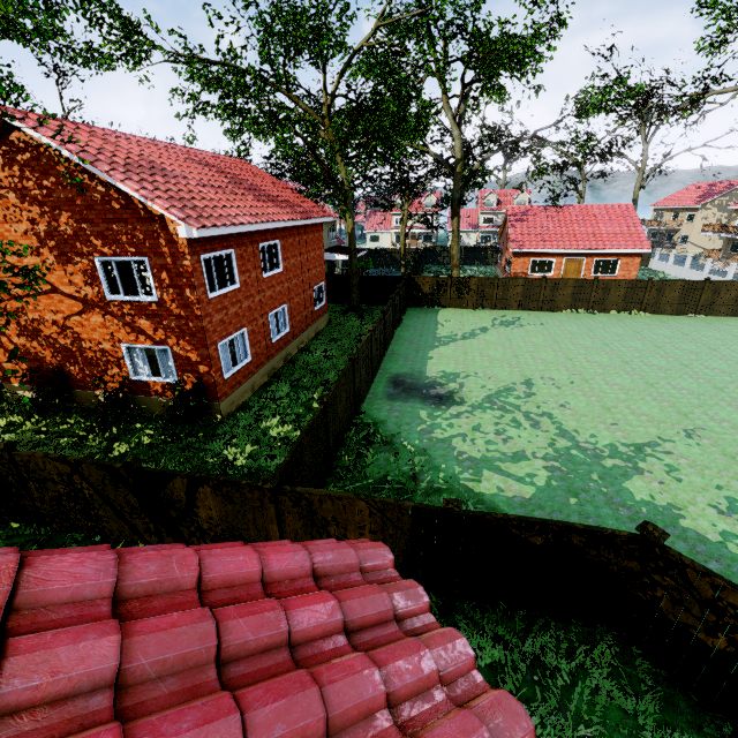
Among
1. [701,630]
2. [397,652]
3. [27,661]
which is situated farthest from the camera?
[701,630]

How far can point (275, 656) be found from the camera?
2355 millimetres

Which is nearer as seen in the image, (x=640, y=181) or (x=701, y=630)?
(x=701, y=630)

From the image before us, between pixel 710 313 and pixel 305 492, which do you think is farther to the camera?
pixel 710 313

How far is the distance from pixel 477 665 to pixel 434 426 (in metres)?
7.55

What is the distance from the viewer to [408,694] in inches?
98.3

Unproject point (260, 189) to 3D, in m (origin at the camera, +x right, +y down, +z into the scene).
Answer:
(-5.35, -8.80, 18.11)

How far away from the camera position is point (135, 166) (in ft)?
39.4

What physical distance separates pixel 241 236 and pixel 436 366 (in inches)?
407

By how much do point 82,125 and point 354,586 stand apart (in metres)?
16.9

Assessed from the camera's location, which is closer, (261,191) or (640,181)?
(261,191)

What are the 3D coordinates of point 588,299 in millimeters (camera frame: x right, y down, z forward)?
(15506, -4924, 26047)

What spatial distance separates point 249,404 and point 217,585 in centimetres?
1262

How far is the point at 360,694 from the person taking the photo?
2.28 m

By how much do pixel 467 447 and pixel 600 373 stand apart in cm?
932

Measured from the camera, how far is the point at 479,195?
2539 inches

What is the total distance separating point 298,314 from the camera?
20000mm

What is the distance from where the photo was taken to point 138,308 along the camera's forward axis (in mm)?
12492

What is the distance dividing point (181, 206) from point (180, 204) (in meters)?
0.08

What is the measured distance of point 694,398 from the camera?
14.6 metres

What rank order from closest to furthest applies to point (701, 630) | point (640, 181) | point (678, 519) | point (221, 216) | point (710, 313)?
point (701, 630) → point (678, 519) → point (221, 216) → point (710, 313) → point (640, 181)

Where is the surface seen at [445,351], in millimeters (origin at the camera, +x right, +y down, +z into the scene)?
(4143, -966, 19938)

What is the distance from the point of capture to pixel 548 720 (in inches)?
217
